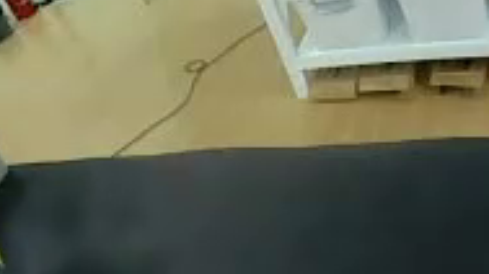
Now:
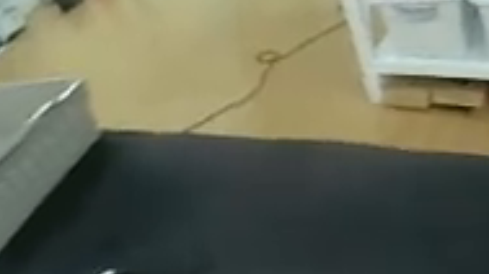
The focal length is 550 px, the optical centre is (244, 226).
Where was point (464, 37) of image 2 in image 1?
[383, 22]
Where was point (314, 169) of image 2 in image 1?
[198, 180]
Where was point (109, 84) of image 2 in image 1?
[42, 113]
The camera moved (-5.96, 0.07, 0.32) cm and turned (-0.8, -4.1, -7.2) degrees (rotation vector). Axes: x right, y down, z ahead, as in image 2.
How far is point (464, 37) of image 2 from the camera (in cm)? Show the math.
Match in image 1: (383, 22)
Lens distortion: too large to triangulate
Estimated depth ~ 150.0 cm
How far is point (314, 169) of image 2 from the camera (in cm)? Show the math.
Match in image 1: (198, 180)
Lens distortion: small
Without the rotation = (198, 180) rotated by (0.8, 4.1, 7.2) degrees = (244, 169)
Disparity in x = 244 - 314 = -70 px
Pixels from centre = 244 - 244 = 0 px
Depth = (focal length * move right - pixels from centre * move ahead) / disparity = (550 * (-5.96) - 0 * 0.32) / (-70) = (-3278 - 0) / (-70) = -3278 / (-70) = 46.8 cm
